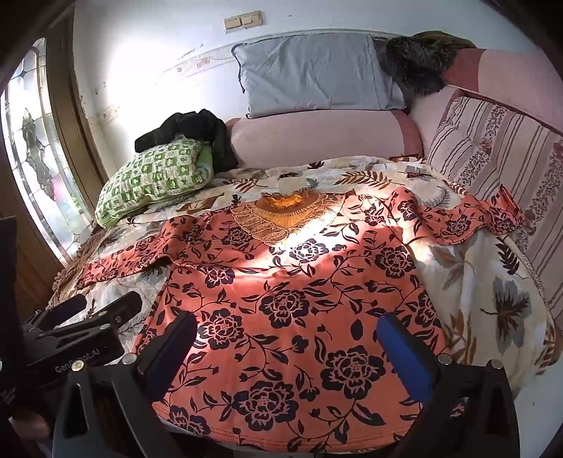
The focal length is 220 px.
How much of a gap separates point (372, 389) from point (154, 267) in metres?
0.49

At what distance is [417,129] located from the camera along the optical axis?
63.9 cm

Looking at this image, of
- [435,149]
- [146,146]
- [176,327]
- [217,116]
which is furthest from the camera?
[217,116]

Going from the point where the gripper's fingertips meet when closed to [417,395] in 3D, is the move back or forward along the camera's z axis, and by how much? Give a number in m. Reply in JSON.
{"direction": "back", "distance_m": 0.068}

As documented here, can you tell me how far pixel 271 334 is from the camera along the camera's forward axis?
0.28 metres

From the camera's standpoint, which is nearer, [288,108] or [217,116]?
[288,108]

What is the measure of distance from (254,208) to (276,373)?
0.41 metres

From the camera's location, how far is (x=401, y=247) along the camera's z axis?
13.96 inches

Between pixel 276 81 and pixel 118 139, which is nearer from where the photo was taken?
pixel 276 81

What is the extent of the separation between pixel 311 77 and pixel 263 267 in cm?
73.8

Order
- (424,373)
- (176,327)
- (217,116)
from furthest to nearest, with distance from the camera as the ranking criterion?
(217,116), (176,327), (424,373)

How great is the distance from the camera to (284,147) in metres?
0.69

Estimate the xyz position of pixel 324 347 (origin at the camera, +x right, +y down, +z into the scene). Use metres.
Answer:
(0.051, 0.129, 0.257)

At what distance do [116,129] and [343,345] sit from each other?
149.1cm

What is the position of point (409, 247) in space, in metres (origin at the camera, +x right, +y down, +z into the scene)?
(0.240, -0.002, 0.371)

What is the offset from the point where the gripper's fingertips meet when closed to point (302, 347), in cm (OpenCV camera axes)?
(2.1, 9.3, 13.2)

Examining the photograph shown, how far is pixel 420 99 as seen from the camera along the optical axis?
62.2 centimetres

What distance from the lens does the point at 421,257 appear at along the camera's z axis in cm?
34.4

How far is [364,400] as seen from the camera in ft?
0.65

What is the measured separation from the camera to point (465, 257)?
300mm

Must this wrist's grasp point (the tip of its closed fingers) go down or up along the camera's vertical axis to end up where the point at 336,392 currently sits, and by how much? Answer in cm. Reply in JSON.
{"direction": "down", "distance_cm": 13.5}

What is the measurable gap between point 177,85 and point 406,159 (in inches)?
42.29

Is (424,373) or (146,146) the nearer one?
(424,373)

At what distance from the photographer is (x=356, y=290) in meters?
0.32

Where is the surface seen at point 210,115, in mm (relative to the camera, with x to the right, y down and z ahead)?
(-284, -505, 673)

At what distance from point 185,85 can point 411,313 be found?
1196 mm

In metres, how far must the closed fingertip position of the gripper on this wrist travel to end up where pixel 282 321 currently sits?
0.18
